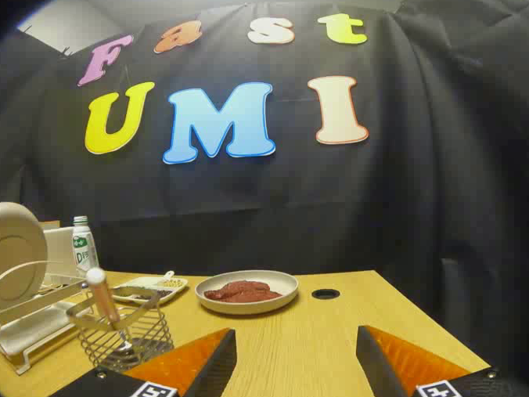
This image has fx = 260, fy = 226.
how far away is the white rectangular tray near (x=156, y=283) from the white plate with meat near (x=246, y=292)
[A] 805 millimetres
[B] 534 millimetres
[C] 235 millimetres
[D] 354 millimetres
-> C
